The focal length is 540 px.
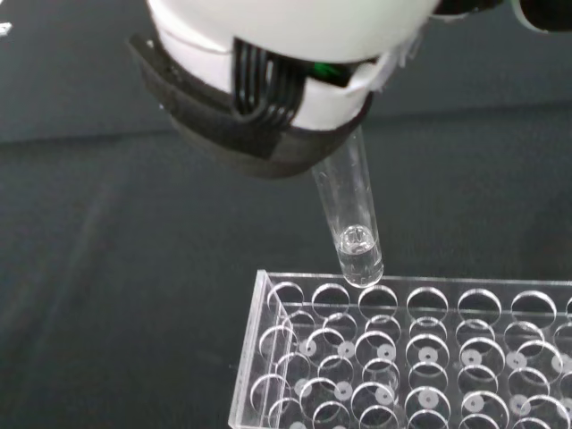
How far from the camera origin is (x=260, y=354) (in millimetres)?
284

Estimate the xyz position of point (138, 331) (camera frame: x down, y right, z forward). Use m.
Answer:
(0.079, -0.103, 0.375)

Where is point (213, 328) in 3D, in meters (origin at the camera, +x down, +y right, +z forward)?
(0.075, -0.050, 0.364)

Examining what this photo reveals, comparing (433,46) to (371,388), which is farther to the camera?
(433,46)

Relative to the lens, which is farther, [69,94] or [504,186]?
[69,94]

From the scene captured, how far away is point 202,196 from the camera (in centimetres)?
43.3

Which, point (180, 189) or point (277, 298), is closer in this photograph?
point (277, 298)

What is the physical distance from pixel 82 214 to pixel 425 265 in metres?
0.275

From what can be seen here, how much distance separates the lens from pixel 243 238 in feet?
1.317

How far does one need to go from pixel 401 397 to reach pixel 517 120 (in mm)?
228

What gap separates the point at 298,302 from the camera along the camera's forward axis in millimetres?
327

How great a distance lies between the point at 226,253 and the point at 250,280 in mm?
31

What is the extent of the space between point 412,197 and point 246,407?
19.7 centimetres

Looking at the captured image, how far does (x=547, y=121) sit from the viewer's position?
0.405 meters

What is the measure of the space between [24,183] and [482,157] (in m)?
0.381

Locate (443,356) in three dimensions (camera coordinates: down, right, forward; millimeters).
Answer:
(82, 90, 317)

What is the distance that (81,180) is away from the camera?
471mm

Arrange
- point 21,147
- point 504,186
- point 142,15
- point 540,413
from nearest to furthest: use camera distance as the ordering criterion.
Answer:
point 540,413, point 504,186, point 21,147, point 142,15

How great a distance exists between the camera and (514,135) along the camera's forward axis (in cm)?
40.5

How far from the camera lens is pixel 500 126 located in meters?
0.412

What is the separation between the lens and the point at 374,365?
1.057 ft

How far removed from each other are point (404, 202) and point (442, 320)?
0.096m

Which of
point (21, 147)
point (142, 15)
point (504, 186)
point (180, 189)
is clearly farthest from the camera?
point (142, 15)
